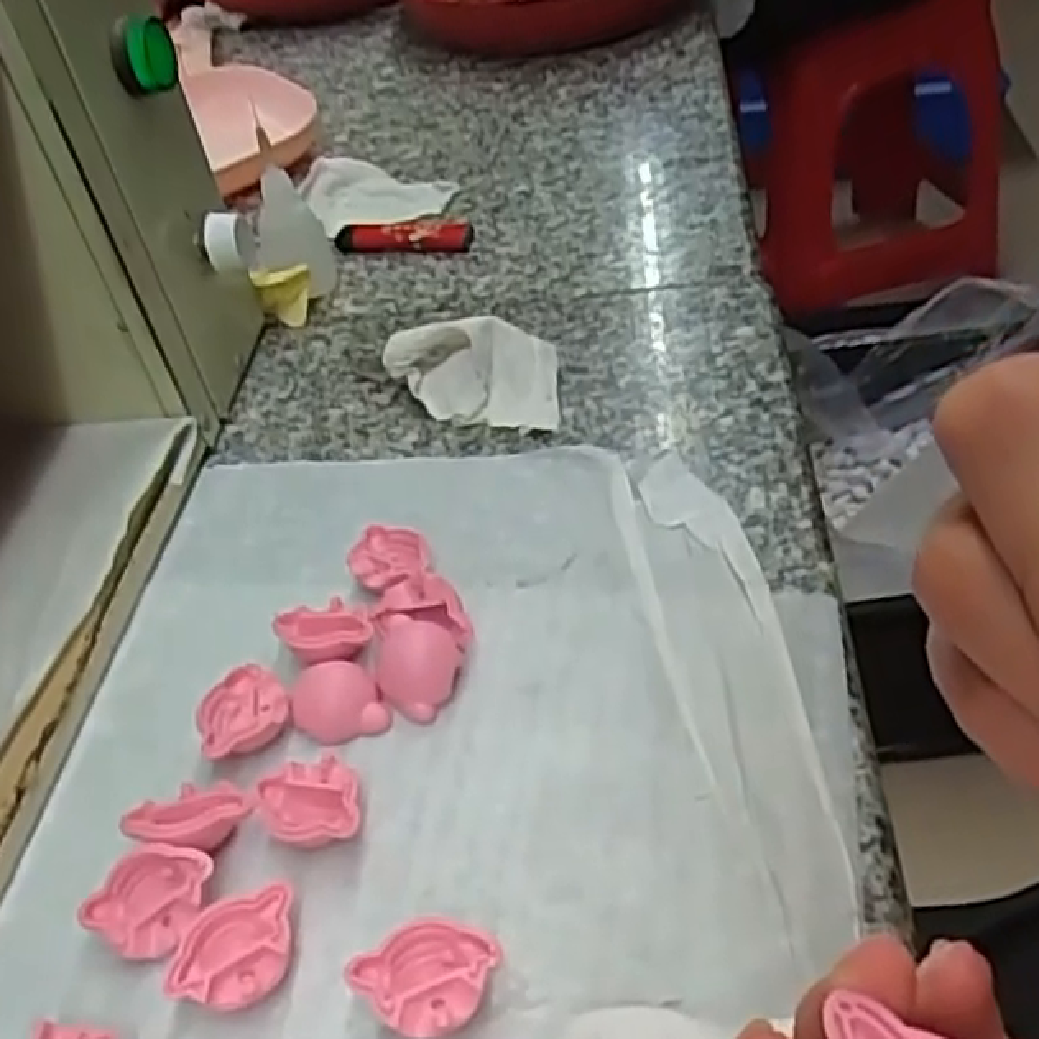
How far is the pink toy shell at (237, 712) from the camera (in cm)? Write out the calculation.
Endpoints: (242, 665), (242, 755)
Actual size ~ 2.8 cm
Size in the image = 755 - 665 = 90 px
Focal length ~ 1110 px
Distance = focal length * actual size / size in the image = 1110 * 2.8 / 90 = 34.5 cm
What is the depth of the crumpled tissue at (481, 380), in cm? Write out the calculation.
Endpoints: (381, 359), (558, 375)
Actual size ~ 7.4 cm
Size in the image = sqrt((558 - 381)**2 + (375 - 359)**2) = 178 px
Distance = focal length * actual size / size in the image = 1110 * 7.4 / 178 = 46.1 cm
